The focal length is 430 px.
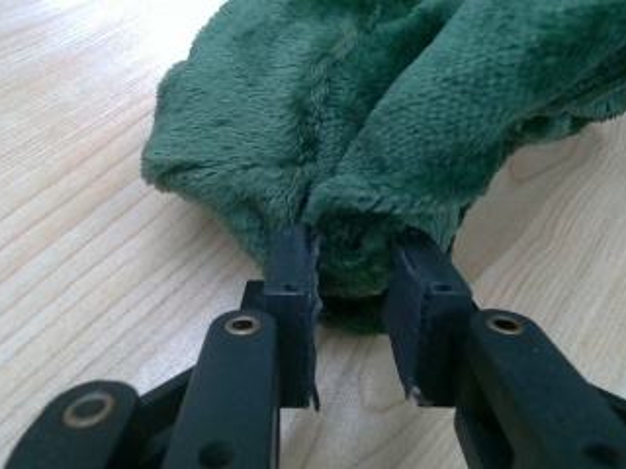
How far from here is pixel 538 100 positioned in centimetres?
7.9

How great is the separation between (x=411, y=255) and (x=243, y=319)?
34 millimetres

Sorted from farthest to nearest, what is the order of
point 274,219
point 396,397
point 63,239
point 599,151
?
point 599,151 > point 63,239 > point 396,397 > point 274,219

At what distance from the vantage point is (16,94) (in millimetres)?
173

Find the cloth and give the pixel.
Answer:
(357,126)

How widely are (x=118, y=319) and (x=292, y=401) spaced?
0.07 metres

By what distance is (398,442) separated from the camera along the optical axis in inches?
4.51

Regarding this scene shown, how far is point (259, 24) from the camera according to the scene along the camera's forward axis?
0.357 feet

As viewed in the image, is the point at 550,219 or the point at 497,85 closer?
the point at 497,85

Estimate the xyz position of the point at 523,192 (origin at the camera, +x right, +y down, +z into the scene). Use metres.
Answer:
(0.076, -0.015, 0.156)

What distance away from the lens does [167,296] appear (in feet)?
0.43

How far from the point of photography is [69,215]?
14.5 cm

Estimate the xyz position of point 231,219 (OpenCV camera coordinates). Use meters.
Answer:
(-0.019, -0.003, 0.099)

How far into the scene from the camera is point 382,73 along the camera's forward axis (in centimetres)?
10.1

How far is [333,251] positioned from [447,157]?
30 millimetres

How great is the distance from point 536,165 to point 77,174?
0.564 ft

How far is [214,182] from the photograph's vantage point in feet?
0.30

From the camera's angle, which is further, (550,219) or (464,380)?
(550,219)
